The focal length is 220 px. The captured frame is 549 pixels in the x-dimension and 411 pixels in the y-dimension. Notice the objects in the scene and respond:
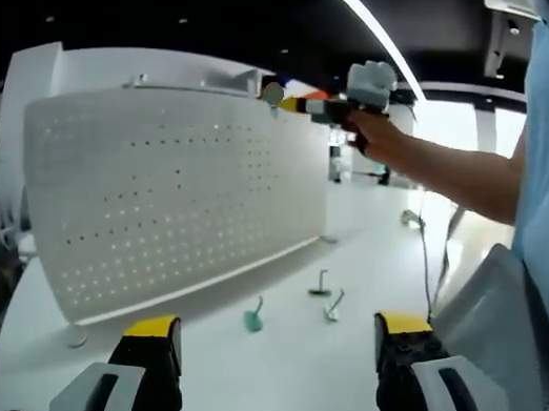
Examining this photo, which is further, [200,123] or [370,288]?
[370,288]

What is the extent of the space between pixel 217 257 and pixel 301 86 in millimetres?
4360

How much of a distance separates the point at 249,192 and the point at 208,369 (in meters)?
0.340

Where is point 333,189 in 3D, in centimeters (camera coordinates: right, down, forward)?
(43.6, -11.7, 160.2)

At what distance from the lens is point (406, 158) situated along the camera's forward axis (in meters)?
0.277

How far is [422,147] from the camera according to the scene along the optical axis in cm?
26.1

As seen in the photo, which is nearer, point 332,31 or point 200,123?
point 200,123

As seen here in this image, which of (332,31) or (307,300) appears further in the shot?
(332,31)

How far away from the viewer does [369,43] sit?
2619 mm

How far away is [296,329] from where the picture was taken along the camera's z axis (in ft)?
0.996

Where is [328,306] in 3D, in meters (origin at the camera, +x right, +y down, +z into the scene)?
(0.095, 0.176, 0.355)

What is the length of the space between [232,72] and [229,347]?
3466 mm

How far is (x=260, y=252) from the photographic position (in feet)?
1.682

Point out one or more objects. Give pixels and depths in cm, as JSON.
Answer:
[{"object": "white perforated mounting plate", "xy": [165, 198], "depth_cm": 33.9}, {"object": "white table", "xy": [282, 397], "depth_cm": 18.3}]

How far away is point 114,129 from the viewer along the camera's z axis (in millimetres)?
257

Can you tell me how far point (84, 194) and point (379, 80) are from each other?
1.505 ft

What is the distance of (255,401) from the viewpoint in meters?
0.178

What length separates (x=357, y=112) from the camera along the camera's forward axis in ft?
0.960
